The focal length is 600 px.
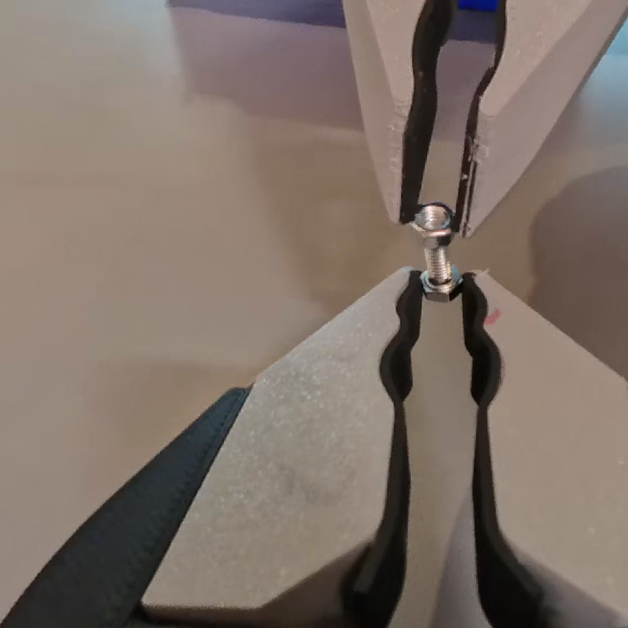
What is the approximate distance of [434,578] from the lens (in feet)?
0.558

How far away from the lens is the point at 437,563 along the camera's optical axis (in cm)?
17.3

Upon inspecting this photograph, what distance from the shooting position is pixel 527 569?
64 mm

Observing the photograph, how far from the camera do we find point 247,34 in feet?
1.233

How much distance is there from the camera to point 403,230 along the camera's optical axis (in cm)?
25.9

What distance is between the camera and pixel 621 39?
325 millimetres

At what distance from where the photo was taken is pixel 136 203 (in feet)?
0.968

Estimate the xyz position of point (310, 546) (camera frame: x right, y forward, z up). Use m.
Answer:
(0.001, 0.071, -0.028)

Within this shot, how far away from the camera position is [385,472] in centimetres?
8.0

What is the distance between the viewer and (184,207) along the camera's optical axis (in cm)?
28.8
